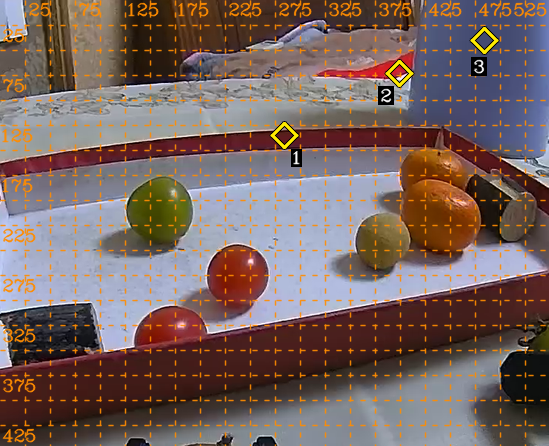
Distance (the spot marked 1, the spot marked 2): 124.2 cm.
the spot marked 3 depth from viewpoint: 46.2 cm.
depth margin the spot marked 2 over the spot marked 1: 113.5 cm.
